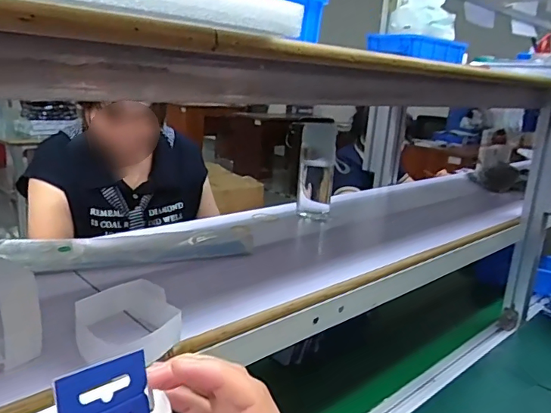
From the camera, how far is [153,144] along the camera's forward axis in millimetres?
1166

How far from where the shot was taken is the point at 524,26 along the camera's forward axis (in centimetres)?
167.0

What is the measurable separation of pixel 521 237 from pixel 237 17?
0.848m

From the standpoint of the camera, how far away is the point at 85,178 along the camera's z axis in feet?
3.571

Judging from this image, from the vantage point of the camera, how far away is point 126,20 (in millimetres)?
285

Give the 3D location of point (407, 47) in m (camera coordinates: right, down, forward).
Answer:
(0.255, -0.308, 0.946)

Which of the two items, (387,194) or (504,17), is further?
(504,17)

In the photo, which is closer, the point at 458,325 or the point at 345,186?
the point at 458,325

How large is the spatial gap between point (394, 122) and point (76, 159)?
2.371 ft

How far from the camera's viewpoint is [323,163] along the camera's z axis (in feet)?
2.745

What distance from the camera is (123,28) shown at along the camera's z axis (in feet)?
0.938

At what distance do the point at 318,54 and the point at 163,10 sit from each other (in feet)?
0.531

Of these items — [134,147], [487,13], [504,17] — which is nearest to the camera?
[134,147]

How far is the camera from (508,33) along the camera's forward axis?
1.712 meters

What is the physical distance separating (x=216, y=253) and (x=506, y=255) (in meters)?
0.645

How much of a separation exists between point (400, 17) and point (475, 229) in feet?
1.596

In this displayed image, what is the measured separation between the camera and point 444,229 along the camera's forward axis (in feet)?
3.809

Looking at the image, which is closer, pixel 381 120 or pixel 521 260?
pixel 521 260

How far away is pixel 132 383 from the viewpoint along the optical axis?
8.96 inches

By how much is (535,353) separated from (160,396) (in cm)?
87.3

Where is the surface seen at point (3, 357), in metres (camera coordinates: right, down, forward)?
(-0.206, 0.114, 0.372)

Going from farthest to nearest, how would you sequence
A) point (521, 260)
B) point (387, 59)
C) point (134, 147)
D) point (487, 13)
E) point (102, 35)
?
point (487, 13)
point (134, 147)
point (521, 260)
point (387, 59)
point (102, 35)

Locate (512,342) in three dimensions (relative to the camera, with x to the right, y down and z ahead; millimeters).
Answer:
(453, 259, 934)
